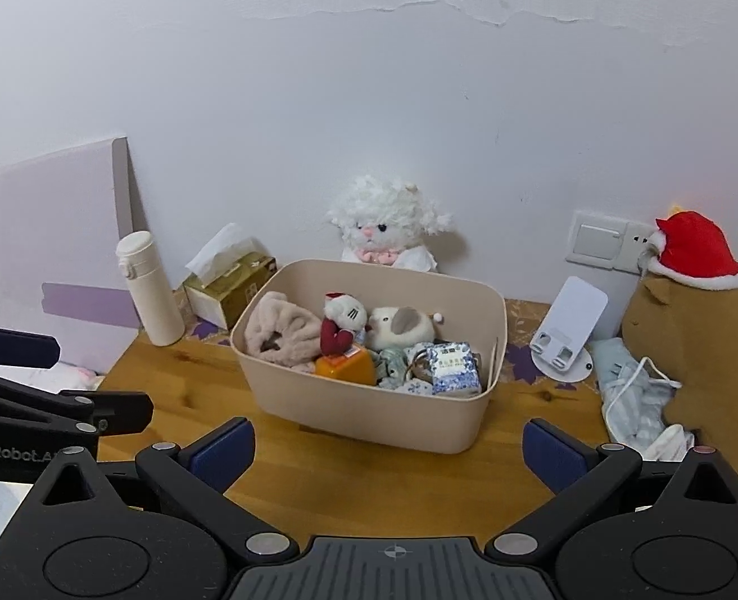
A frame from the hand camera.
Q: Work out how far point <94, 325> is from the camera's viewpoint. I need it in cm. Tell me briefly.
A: Along the camera's viewing axis, point <94, 325> is 87.9 centimetres out.
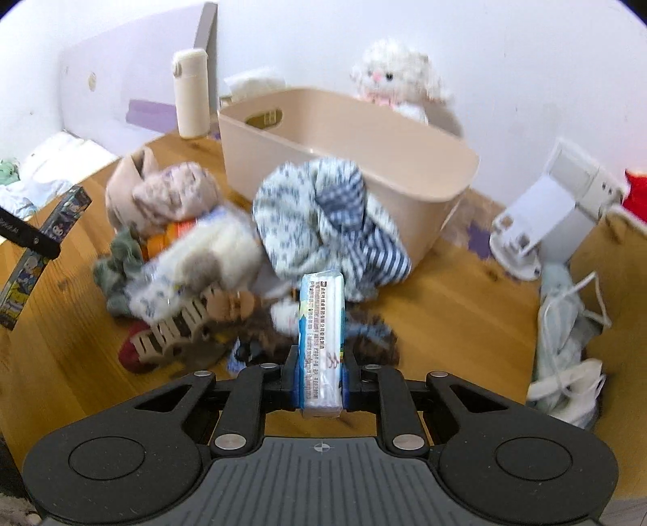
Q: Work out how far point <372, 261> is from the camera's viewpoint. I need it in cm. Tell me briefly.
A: Along the camera's viewing axis, point <372, 261> is 24.1 centimetres out.
